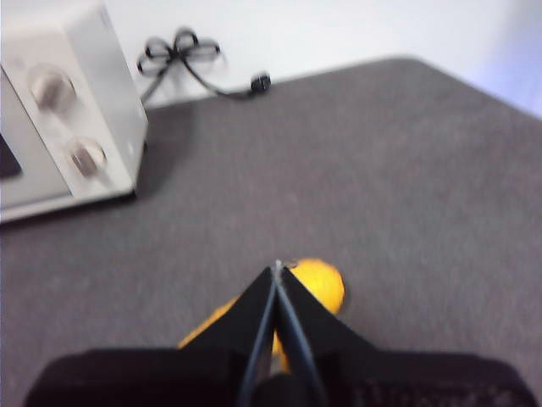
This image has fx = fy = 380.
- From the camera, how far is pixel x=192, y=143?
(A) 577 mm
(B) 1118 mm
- A
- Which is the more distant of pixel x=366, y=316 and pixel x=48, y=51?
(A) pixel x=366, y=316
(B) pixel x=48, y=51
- B
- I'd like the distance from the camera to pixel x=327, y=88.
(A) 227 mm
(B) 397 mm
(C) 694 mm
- C
